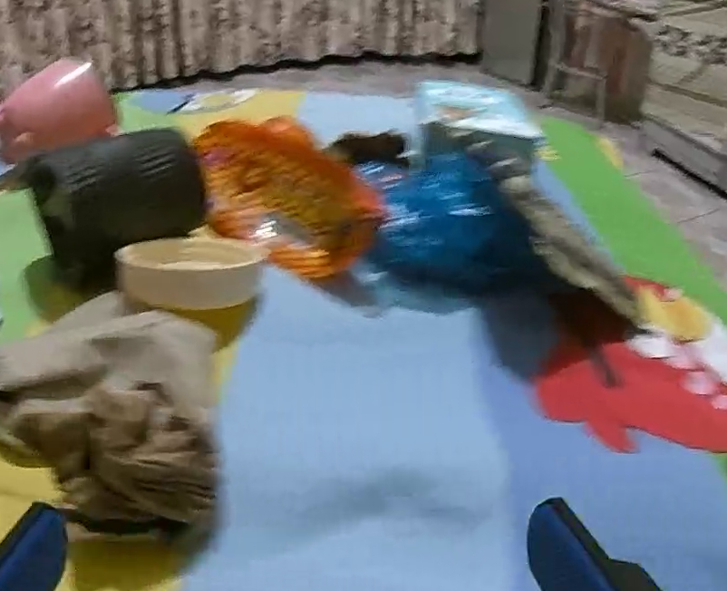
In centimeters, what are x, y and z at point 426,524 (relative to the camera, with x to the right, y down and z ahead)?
(2.0, 6.6, 15.4)

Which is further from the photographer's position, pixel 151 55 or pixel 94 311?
pixel 151 55

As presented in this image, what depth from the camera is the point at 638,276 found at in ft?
0.933

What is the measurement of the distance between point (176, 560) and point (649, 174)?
212.1cm

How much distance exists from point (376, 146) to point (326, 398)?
0.158 m

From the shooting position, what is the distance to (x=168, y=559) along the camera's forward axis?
137 millimetres

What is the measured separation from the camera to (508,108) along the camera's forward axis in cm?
36.2

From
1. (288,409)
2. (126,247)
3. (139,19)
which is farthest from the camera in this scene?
(139,19)

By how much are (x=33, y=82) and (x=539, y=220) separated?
33.5 cm

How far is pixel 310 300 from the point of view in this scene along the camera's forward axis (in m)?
0.244

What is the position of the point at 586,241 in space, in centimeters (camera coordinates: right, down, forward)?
(10.2, -2.6, 24.2)

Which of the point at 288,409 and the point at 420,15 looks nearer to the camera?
the point at 288,409

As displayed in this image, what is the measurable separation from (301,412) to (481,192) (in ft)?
0.395

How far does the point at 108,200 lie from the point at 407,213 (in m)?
0.127

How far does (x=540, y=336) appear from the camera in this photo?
23.5 centimetres

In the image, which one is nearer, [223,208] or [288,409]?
[288,409]

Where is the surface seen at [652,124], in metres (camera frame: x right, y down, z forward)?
(1.188, -0.705, 1.986)

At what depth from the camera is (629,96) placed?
7.629 feet

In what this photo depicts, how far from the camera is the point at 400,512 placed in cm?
15.7

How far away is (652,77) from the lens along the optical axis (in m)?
1.902

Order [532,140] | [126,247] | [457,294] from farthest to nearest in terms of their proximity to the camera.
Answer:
[532,140] → [457,294] → [126,247]

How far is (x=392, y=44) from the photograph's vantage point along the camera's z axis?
8.949ft

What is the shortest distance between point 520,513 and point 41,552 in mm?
134
